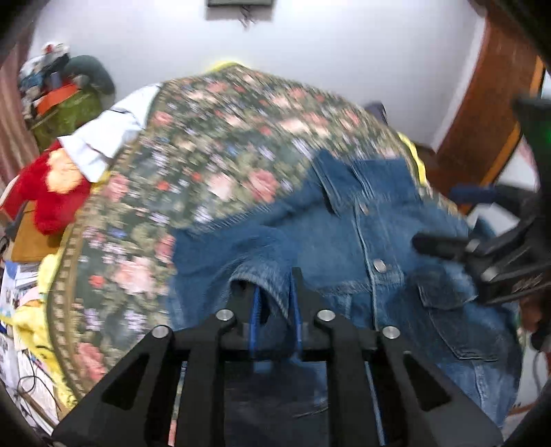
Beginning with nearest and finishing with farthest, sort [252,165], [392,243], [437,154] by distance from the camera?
[392,243]
[252,165]
[437,154]

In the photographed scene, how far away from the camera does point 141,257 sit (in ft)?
0.824

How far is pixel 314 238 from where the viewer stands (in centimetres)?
28.6

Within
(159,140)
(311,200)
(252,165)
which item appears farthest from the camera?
(159,140)

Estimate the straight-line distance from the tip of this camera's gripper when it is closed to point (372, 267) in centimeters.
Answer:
15.9

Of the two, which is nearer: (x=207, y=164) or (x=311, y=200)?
(x=311, y=200)

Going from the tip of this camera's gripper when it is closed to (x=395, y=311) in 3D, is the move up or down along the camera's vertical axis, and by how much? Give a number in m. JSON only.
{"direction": "down", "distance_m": 0.068}

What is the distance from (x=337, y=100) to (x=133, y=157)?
24.60 inches

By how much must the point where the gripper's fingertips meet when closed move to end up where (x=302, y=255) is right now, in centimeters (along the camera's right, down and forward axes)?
(3.4, 0.9, 13.9)

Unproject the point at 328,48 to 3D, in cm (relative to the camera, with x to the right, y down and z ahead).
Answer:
(35.9, -118.9, 106.2)

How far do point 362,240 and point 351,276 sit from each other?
0.059 metres

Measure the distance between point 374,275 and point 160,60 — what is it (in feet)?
5.287

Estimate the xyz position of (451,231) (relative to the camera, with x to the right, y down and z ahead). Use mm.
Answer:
(306, 18, 278)

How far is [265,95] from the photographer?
0.586m

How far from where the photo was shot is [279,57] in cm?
110.7

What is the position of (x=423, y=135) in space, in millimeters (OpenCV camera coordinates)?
(1554, -912, 1704)

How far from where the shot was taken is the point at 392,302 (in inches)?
8.17

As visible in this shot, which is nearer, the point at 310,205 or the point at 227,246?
the point at 227,246

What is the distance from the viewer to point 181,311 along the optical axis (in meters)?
0.231

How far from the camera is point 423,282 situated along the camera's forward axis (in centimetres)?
22.0

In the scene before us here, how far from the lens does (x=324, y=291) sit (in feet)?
0.740

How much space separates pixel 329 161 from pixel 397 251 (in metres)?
0.171

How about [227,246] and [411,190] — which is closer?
[227,246]

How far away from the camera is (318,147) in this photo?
36.1 cm

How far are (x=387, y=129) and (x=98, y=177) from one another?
80.5 centimetres

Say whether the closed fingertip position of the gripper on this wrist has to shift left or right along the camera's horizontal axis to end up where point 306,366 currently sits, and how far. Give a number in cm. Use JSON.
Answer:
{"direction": "right", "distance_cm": 2.7}

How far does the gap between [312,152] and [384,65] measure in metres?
1.549
